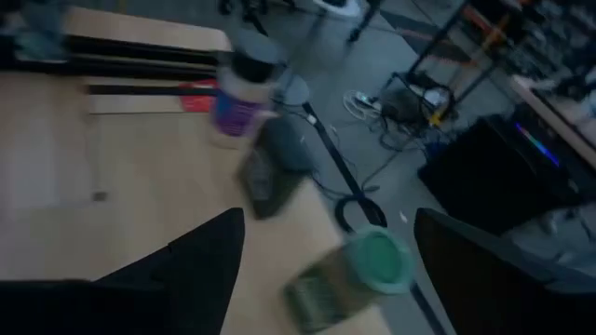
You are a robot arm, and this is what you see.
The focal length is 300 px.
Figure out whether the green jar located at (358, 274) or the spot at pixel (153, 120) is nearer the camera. The green jar located at (358, 274)
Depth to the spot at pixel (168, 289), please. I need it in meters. 0.059 m
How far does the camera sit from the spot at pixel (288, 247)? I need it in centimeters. 28.9 cm
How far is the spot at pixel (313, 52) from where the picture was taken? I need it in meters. 2.512 m
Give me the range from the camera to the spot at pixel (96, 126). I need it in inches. 10.8 in
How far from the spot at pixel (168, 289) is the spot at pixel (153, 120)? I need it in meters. 0.282 m
